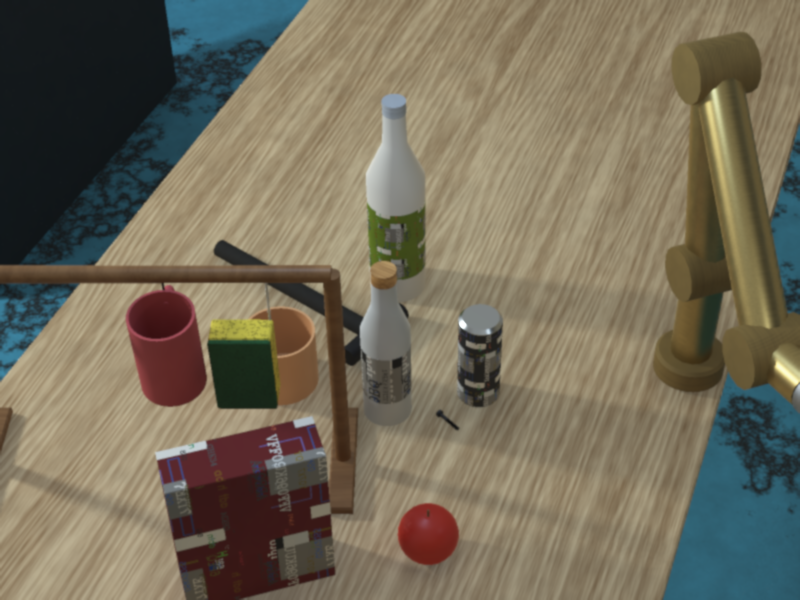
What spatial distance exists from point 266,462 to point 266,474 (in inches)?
0.48

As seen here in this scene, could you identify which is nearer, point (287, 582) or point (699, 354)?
point (287, 582)

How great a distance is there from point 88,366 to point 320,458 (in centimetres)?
50.6

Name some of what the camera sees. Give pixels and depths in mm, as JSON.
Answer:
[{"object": "bottle", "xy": [385, 351], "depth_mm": 1626}, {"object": "mug", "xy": [170, 357], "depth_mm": 1457}]

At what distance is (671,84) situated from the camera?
88.42 inches

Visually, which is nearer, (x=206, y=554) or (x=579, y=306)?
(x=206, y=554)

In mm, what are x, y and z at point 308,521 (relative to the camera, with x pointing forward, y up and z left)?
(1475, -235, 97)

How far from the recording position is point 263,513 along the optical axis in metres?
1.444

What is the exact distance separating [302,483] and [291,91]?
0.974m

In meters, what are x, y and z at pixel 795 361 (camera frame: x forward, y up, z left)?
(1.420, -0.063, -0.403)

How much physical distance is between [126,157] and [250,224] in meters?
1.239

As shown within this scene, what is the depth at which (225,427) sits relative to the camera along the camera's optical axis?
171.7 cm

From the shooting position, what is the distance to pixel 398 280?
1851 millimetres

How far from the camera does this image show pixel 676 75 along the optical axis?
60.49 inches

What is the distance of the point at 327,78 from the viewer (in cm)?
227.4

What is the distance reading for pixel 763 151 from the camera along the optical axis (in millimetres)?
2111

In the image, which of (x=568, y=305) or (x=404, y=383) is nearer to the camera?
(x=404, y=383)

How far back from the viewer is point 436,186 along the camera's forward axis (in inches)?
81.14
